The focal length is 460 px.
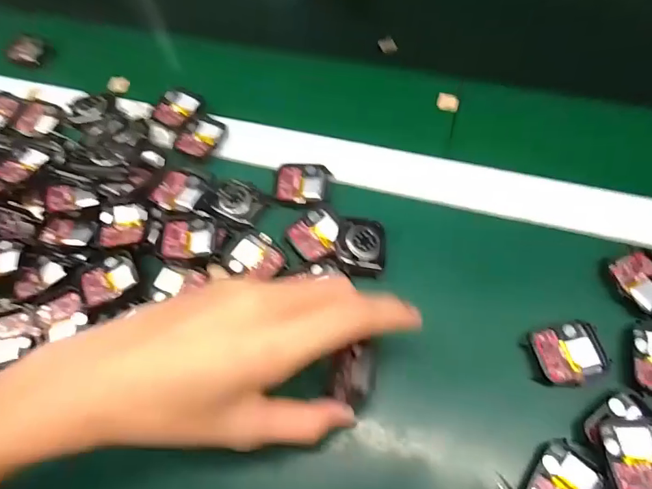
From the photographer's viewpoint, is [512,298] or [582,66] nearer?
[512,298]

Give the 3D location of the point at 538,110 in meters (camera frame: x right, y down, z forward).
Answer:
(0.386, -0.244, 0.829)

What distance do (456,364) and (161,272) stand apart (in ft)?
0.816

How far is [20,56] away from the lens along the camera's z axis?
18.04 inches

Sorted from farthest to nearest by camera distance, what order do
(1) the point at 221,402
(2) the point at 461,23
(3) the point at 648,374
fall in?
(2) the point at 461,23
(3) the point at 648,374
(1) the point at 221,402

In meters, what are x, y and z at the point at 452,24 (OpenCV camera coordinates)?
(0.250, -0.433, 0.898)

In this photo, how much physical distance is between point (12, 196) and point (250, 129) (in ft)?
0.661

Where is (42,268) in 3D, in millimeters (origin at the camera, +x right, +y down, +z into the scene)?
(-216, 19, 347)

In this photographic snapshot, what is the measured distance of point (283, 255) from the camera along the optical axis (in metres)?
0.338

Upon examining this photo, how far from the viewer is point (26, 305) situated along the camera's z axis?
335 millimetres

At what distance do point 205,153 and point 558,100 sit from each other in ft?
2.258

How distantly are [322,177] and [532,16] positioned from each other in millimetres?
610

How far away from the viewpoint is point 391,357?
405 millimetres

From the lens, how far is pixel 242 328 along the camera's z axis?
0.689 feet

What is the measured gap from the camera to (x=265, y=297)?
22.2cm

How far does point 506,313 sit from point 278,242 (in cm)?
19.1

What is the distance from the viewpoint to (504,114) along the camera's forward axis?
2.831ft

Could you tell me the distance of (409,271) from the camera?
16.28 inches

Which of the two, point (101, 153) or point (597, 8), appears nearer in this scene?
point (101, 153)

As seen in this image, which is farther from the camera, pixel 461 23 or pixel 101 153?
pixel 461 23

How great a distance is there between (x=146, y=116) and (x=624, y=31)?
27.89 inches

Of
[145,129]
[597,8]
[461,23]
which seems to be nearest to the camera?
[145,129]

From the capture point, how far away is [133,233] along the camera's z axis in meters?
0.346
